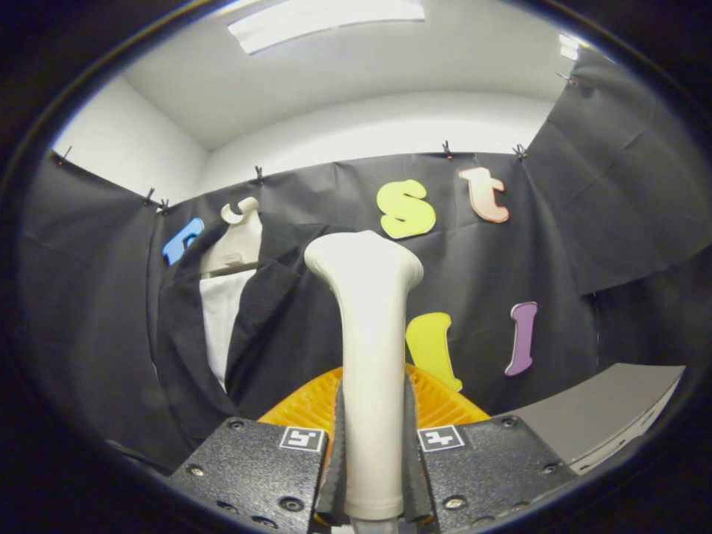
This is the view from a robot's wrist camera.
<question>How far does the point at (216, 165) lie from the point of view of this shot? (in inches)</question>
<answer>That's 59.7 inches.</answer>
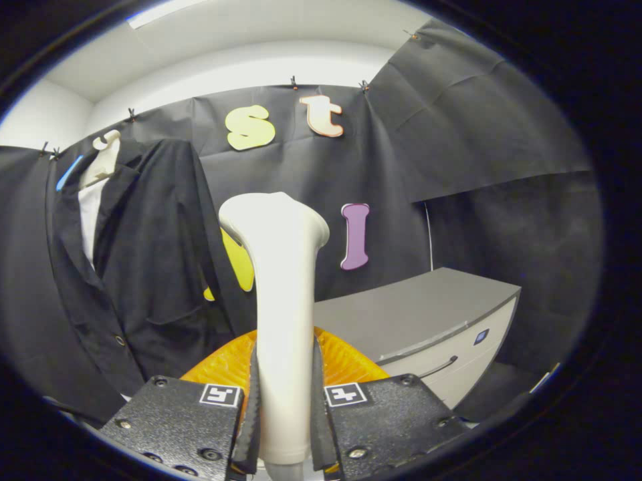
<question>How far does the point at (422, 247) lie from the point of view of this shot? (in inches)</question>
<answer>That's 36.3 inches.</answer>
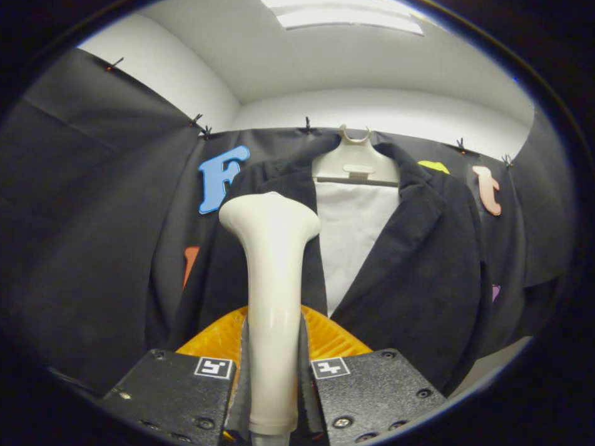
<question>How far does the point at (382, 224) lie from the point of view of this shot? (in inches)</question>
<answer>That's 8.4 inches.</answer>
